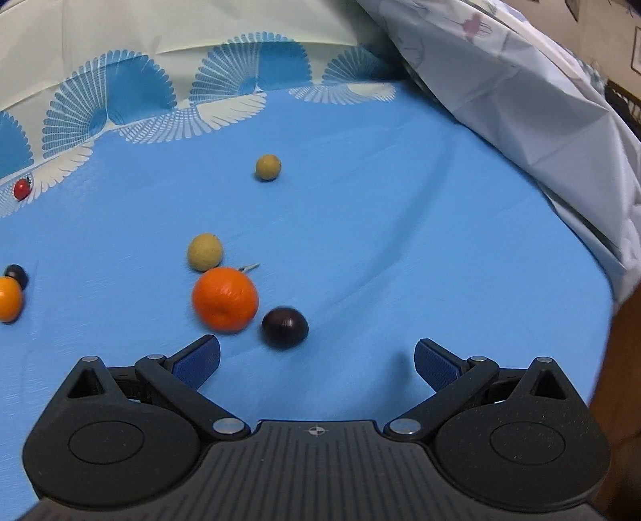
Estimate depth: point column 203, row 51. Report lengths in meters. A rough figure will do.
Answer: 0.41 meters, roughly.
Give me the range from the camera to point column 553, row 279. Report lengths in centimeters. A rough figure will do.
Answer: I'd say 22 centimeters.
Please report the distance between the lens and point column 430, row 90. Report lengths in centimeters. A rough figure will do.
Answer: It's 52 centimeters away.
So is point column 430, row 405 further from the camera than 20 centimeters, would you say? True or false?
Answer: false
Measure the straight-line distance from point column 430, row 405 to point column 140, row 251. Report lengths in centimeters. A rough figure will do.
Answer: About 23 centimeters.
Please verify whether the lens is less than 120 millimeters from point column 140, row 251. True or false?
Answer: false
